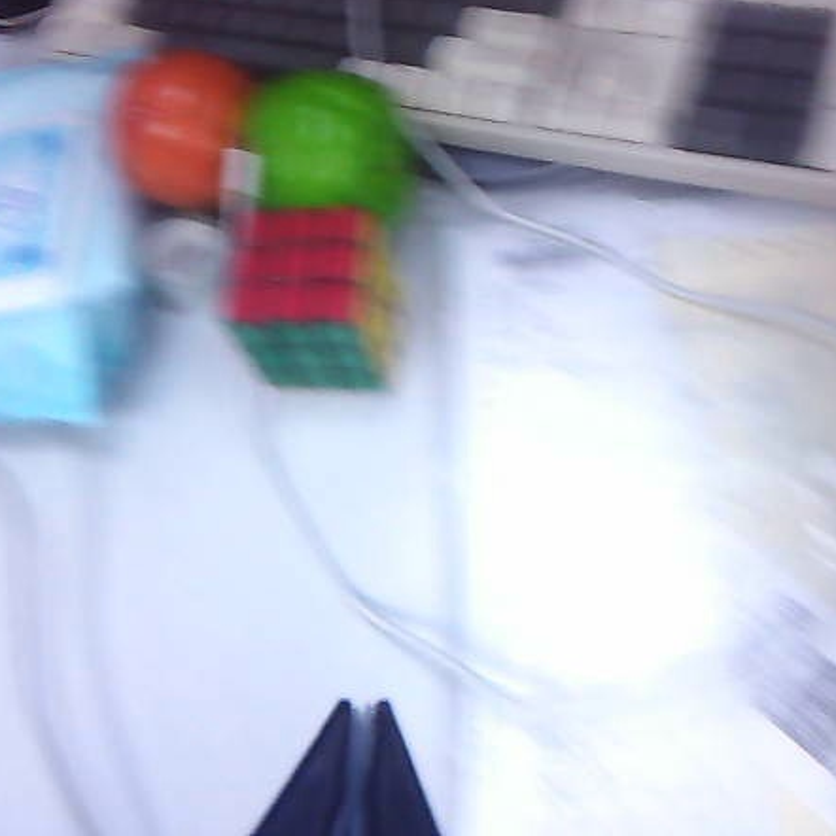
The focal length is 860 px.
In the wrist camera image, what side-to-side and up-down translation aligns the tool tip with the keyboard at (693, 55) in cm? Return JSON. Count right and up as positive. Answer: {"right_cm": 11.6, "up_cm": 0.2}
